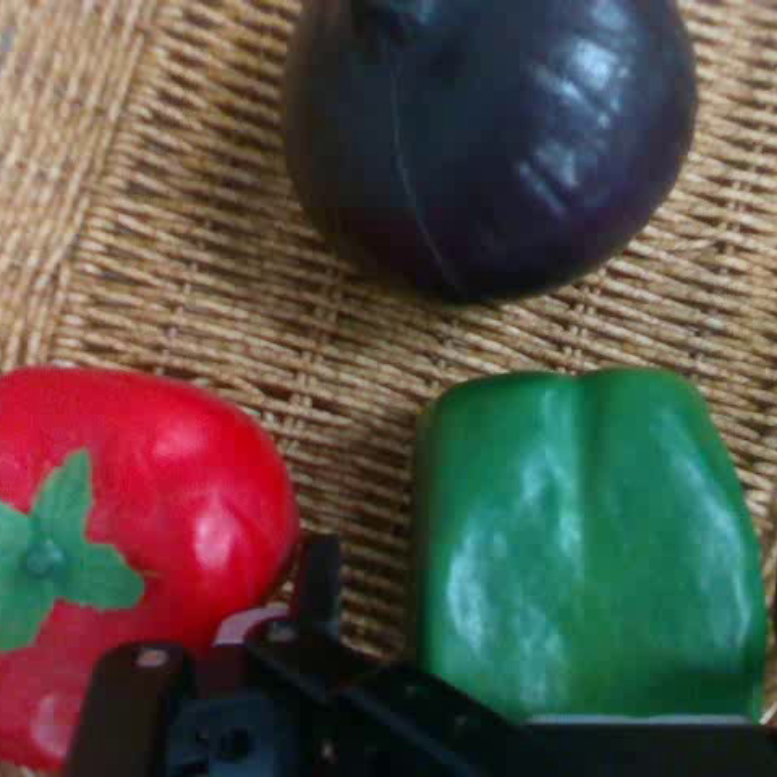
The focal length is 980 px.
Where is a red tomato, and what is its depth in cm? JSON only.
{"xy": [83, 551], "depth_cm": 16.6}
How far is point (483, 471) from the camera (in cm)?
17.6
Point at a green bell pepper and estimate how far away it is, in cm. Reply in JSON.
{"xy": [593, 534], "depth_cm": 17.0}
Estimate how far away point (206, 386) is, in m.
0.231
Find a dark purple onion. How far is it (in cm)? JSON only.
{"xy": [486, 131], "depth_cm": 17.1}
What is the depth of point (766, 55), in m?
0.240
